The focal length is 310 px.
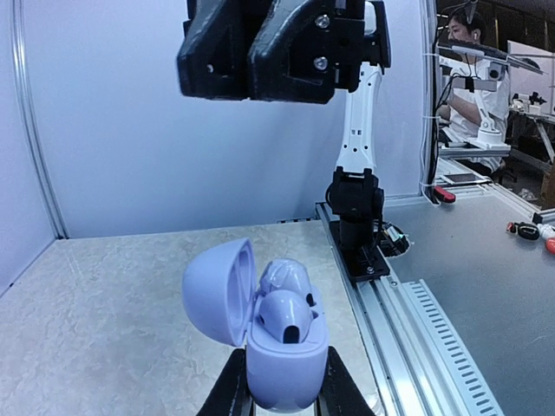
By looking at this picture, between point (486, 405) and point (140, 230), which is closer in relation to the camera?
point (486, 405)

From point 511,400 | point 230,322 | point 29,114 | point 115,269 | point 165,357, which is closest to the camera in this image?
point 230,322

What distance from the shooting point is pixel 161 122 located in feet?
2.15

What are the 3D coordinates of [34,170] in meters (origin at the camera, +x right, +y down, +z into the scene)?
(-0.670, -0.106, 0.650)

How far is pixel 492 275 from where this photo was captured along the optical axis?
425 mm

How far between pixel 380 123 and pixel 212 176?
41.6cm

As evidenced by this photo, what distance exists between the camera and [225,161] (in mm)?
700

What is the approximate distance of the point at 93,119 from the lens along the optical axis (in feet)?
2.10

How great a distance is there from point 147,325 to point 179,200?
383 millimetres

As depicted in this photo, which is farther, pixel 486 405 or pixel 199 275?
pixel 486 405

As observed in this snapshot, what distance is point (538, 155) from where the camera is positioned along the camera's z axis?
2.79 meters

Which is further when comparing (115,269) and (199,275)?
(115,269)

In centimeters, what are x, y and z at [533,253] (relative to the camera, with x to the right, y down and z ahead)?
(50.3, 8.8, 45.2)

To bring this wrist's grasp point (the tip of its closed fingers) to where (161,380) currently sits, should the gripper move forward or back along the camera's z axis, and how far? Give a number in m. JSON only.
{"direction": "forward", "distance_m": 0.222}

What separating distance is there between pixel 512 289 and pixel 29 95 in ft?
3.77

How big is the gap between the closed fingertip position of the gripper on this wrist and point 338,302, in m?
0.36

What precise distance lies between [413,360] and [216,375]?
0.24 meters

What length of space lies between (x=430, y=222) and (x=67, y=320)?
2.410ft

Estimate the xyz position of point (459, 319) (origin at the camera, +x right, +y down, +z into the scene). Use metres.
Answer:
(0.252, 0.154, 0.357)

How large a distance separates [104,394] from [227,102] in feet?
1.96

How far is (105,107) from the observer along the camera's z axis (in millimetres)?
630

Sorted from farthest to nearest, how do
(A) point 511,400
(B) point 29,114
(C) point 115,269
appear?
(B) point 29,114 > (C) point 115,269 > (A) point 511,400

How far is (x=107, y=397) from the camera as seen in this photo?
0.935 feet

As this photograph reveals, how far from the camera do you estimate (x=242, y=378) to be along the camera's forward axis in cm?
7.3

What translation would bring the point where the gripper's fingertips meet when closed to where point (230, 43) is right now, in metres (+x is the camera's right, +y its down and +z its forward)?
(-0.019, -0.113, 0.009)

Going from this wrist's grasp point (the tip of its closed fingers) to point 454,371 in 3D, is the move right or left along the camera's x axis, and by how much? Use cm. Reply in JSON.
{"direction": "right", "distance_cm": 20.6}

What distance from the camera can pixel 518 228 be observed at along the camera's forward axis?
0.52m
